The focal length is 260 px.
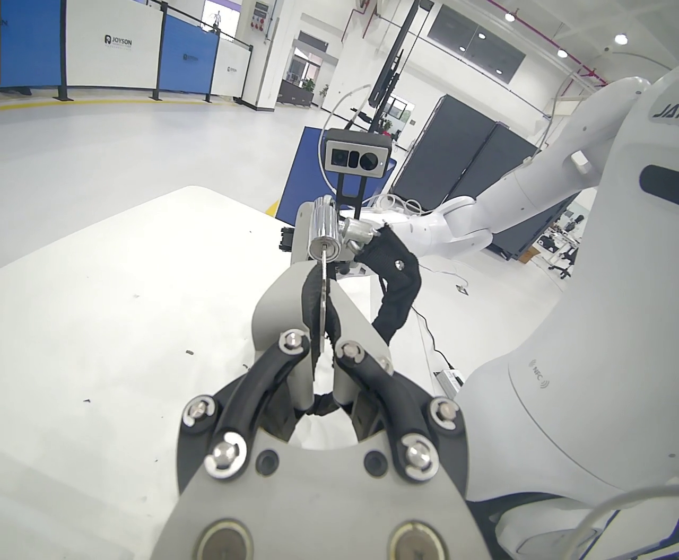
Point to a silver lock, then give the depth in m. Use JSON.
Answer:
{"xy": [324, 231], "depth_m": 0.143}

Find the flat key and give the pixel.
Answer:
(323, 272)

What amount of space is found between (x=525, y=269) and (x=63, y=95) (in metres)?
6.60

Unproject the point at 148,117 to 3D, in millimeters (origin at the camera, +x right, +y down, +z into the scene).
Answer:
(-2072, -1956, 2827)

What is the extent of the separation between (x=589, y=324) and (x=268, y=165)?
11.218ft

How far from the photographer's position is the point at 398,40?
1.82 m

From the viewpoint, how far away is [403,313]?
0.577 feet

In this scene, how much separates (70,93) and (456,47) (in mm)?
6539

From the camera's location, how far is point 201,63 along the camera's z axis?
3832 mm

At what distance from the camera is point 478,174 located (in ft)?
11.35

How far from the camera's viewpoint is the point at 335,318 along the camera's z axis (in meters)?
0.11

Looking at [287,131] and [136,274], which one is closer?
[136,274]

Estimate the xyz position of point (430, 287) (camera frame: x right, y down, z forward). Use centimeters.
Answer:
(97.7, 3.3, 233.6)

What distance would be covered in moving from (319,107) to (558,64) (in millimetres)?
4986

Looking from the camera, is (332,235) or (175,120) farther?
(175,120)

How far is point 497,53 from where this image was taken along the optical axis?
15.240 feet

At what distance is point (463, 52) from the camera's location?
188.85 inches

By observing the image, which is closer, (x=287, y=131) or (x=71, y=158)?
(x=71, y=158)

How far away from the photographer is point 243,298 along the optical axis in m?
0.48

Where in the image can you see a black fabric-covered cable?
(399,281)
